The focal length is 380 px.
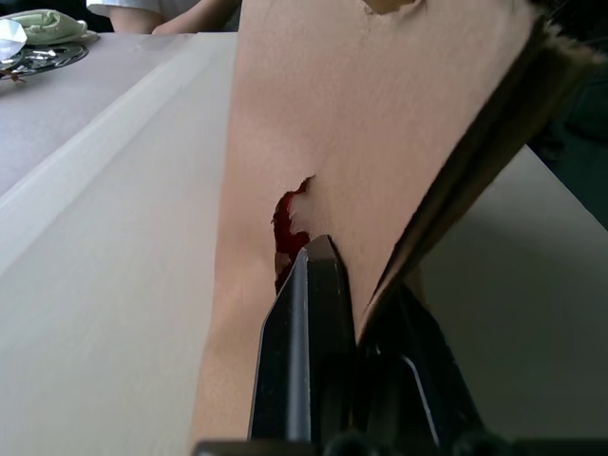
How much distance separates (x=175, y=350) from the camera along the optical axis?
0.160 meters

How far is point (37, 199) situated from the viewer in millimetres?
241

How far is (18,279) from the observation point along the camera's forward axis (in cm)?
18.6

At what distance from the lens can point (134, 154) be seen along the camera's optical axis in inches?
11.30

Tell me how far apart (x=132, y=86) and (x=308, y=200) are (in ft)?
1.235

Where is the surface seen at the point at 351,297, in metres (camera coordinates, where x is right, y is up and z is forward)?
(0.009, -0.012, 0.069)

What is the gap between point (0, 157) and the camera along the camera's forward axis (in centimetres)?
28.5

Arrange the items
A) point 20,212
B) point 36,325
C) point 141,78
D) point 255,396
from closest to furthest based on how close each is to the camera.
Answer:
point 255,396, point 36,325, point 20,212, point 141,78

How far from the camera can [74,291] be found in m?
0.183

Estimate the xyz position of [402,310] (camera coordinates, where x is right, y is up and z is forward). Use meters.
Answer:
(0.017, -0.014, 0.066)

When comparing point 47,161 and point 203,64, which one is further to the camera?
point 203,64

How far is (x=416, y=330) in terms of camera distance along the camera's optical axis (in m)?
0.063

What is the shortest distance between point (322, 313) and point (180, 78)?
0.422 metres

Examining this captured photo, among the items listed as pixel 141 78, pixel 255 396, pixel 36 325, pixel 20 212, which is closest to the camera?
pixel 255 396

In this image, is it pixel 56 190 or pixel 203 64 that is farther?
pixel 203 64

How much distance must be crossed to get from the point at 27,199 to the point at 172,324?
153 mm

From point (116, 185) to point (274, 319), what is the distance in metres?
0.229

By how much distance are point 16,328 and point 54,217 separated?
0.083m

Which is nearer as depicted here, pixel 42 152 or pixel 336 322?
pixel 336 322

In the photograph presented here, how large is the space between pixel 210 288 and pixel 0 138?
0.865 ft

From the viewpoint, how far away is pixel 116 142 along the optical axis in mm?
303

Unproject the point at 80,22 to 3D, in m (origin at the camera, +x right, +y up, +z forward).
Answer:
(-0.320, 0.299, 0.529)

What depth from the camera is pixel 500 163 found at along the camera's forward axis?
0.213ft
